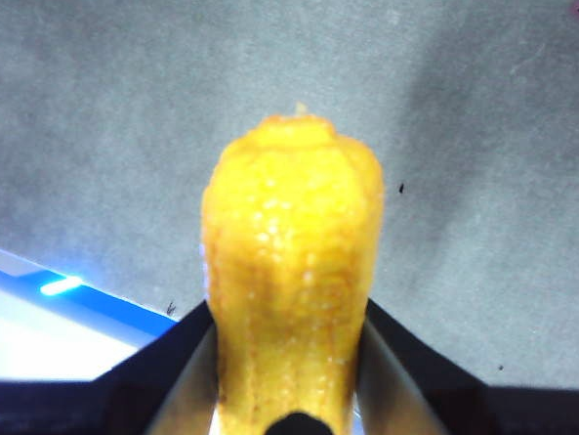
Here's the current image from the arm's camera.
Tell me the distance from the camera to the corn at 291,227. 93 mm
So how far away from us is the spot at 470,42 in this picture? 248 mm
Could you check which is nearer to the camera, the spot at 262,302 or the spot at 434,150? The spot at 262,302
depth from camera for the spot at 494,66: 249 mm
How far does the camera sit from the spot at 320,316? 99 mm
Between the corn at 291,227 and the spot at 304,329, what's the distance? 24 mm
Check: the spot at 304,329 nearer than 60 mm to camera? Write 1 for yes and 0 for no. 0
